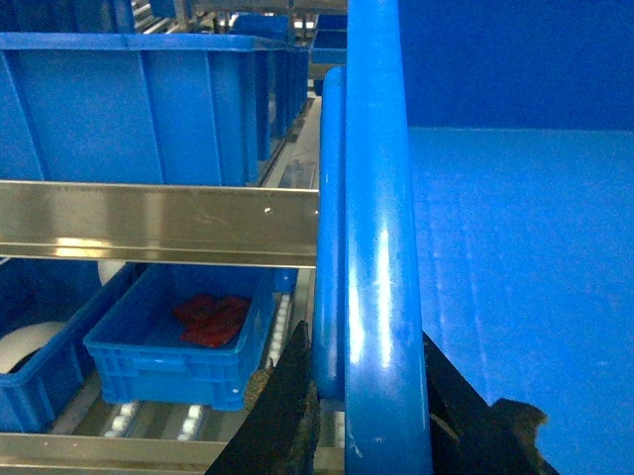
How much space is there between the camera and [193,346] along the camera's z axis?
102.5 centimetres

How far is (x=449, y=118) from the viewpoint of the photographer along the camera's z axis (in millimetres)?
285

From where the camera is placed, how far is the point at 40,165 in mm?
445

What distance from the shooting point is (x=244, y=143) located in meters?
0.427

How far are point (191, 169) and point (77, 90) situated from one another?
0.132 metres

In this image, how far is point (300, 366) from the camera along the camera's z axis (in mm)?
85

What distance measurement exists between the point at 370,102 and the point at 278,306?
106.9 centimetres

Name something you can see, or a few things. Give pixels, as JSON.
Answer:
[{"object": "small blue tray", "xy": [179, 346]}]

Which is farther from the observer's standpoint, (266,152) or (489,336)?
(266,152)

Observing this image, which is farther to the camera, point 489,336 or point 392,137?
point 489,336

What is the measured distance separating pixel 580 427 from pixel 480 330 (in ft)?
0.222

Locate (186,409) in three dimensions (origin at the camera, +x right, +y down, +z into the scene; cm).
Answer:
(-30.8, 35.4, 87.2)

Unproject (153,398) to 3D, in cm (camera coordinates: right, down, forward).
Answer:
(-37.4, 32.4, 85.5)

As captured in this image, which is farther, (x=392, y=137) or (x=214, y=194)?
(x=214, y=194)

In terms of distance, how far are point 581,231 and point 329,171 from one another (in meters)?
0.231

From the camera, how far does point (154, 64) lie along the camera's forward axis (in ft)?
1.288

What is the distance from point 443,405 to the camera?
0.074m

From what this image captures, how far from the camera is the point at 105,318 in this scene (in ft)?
2.850
